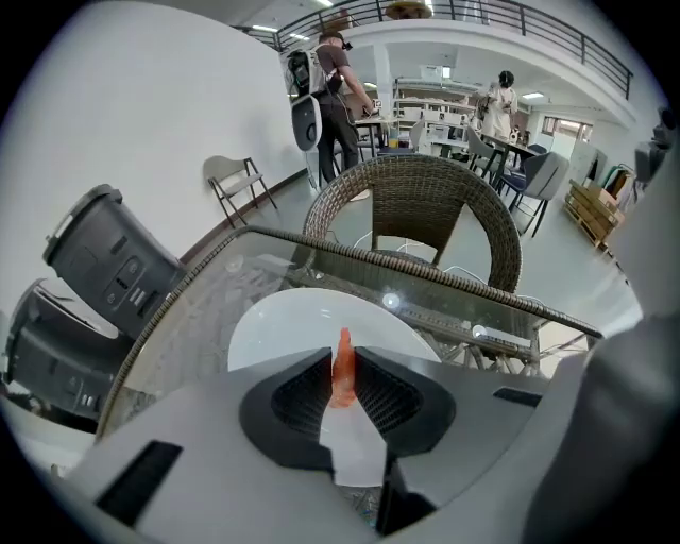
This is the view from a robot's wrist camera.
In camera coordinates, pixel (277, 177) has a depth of 204.0 cm.
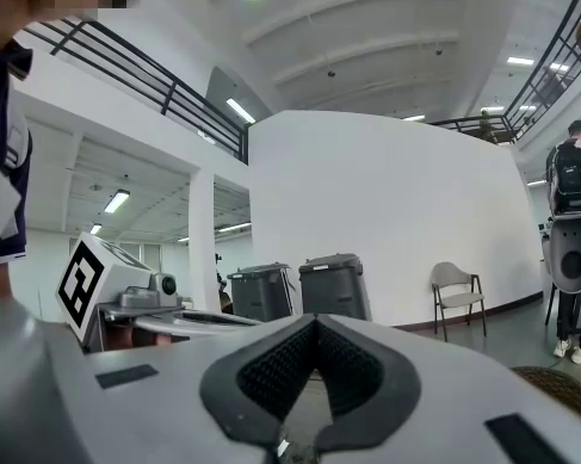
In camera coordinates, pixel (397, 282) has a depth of 179.5 cm.
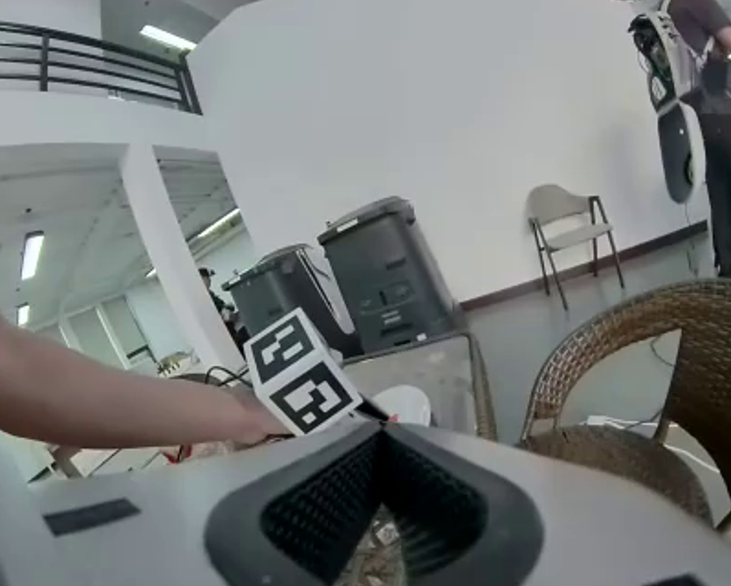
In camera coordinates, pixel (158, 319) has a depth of 480.9 cm.
